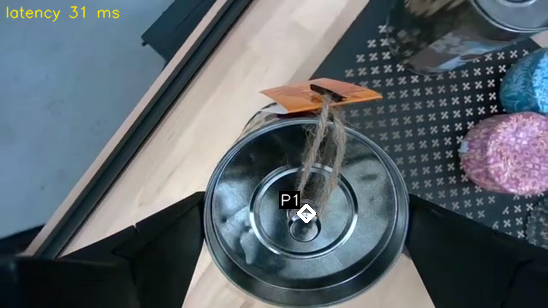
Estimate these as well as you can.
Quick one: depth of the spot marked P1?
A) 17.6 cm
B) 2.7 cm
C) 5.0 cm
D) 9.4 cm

D)

